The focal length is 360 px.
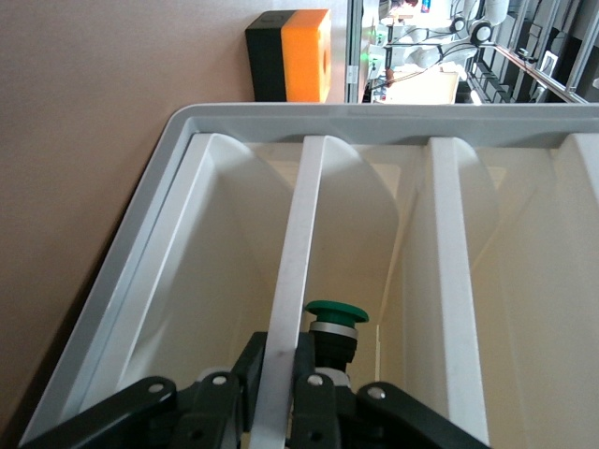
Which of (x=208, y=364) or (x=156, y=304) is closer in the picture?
(x=156, y=304)

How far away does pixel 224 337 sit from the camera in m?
0.245

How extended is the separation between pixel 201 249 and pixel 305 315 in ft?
0.235

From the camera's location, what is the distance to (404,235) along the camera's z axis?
0.251 m

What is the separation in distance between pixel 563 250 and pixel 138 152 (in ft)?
0.724

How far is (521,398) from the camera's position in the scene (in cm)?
20.4

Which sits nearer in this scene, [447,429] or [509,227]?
[447,429]

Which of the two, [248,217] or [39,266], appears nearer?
[39,266]

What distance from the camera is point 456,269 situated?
15.0 centimetres

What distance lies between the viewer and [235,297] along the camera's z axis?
0.262 m

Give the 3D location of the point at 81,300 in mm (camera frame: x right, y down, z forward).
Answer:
(-97, 32, 158)

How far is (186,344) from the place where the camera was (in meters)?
0.196

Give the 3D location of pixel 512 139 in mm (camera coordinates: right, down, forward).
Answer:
(112, -47, 192)

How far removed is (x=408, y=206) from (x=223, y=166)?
120 mm

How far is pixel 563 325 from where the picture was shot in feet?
0.571

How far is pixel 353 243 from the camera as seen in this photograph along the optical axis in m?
0.271

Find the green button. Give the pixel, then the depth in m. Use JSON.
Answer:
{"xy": [335, 324], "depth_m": 0.213}

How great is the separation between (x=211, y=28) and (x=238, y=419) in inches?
9.85

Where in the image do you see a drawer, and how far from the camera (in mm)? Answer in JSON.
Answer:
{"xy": [285, 281], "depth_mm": 160}
